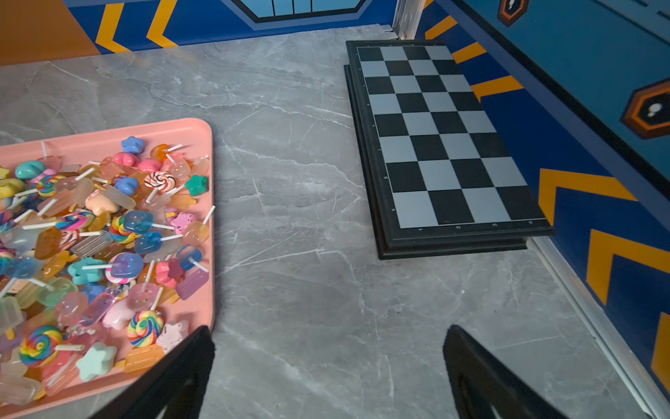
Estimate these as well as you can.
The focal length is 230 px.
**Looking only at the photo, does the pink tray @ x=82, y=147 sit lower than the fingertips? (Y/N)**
N

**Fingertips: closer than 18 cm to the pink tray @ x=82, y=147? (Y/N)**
N

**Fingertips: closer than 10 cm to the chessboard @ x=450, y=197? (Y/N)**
N

